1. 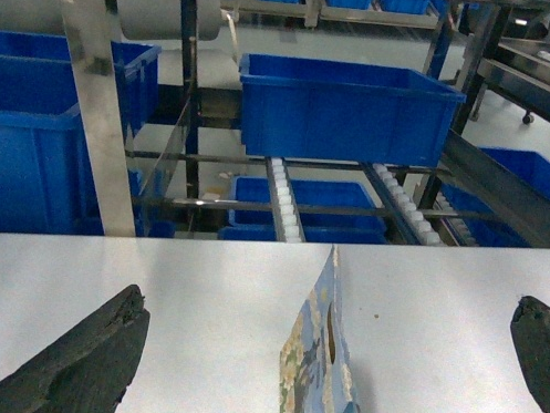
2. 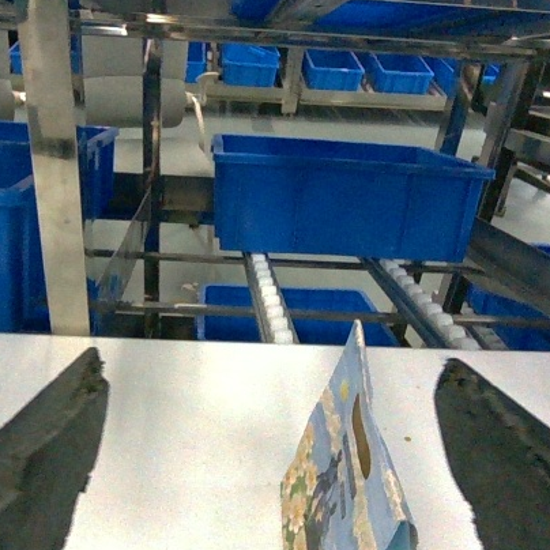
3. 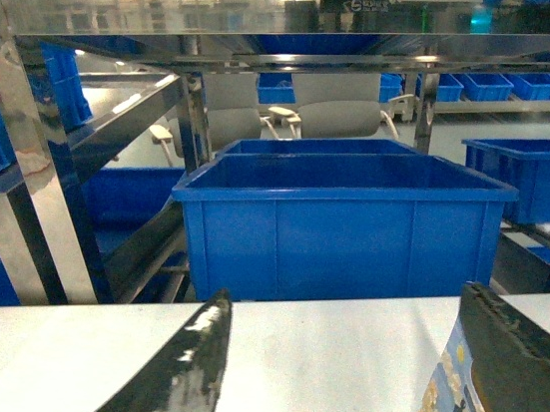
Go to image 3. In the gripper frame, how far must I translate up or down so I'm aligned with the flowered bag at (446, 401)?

202 millimeters down

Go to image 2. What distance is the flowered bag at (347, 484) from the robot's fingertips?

212 millimeters

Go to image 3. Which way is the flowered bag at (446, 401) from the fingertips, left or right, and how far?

88 millimeters right

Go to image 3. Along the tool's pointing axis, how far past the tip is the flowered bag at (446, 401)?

108 millimeters

